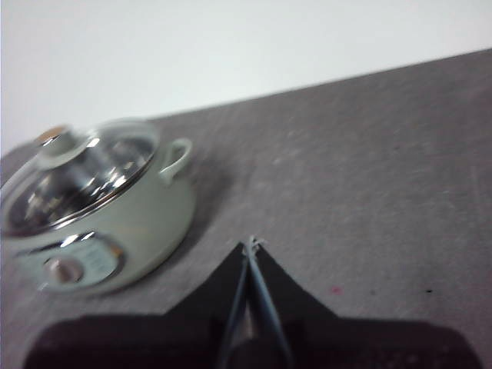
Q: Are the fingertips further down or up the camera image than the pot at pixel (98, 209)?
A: Down
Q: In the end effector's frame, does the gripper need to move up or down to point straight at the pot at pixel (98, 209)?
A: Down
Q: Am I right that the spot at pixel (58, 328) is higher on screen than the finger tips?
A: No
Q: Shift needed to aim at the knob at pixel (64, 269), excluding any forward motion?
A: Left by 8.0 inches; down by 5.9 inches
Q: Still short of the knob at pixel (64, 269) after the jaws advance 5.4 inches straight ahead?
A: Yes
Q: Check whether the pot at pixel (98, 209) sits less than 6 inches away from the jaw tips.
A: No
